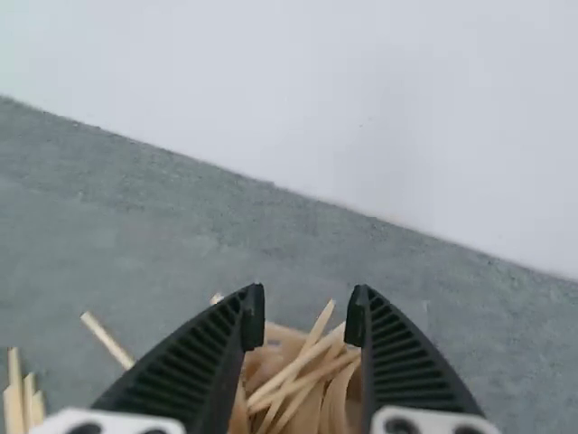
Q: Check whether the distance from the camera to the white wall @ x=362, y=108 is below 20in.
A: yes
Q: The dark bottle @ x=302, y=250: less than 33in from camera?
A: The camera can't see the dark bottle from here.
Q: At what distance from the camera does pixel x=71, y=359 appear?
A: Close to 13.7in.
